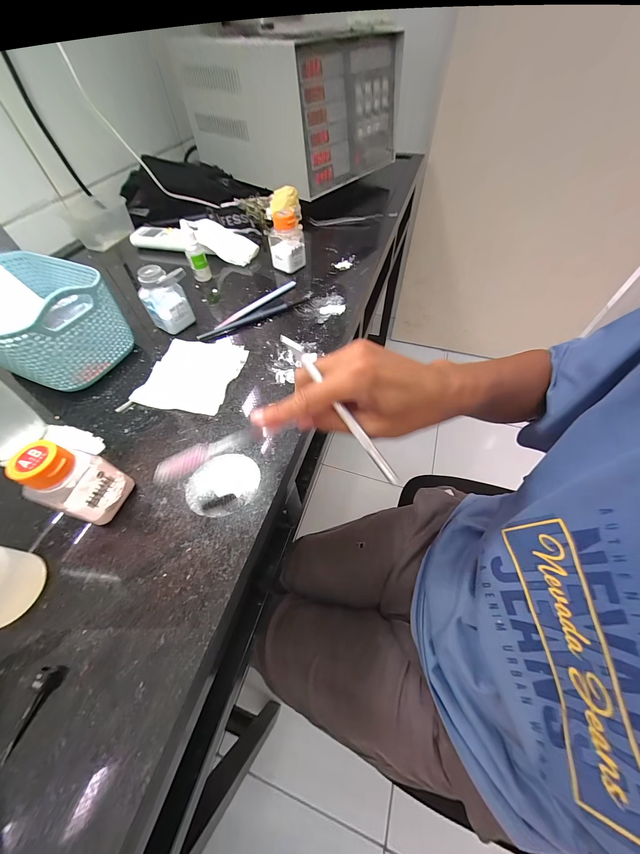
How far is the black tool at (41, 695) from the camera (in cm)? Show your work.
Edges: (66, 666), (0, 762)
Physical span parallel to the image plane ≈ 6.8 cm
Span in the image = √((66 − 0)² + (762 − 666)²) = 116 px
Focal length ≈ 280 px
Depth = focal length × physical span / span in the image = 280 × 6.8 / 116 = 16.4 cm
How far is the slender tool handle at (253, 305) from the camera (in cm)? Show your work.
Edges: (216, 329), (295, 282)
Physical span parallel to the image plane ≈ 12.8 cm
Span in the image = √((295 − 216)² + (329 − 282)²) = 92 px
Depth = focal length × physical span / span in the image = 280 × 12.8 / 92 = 39.0 cm
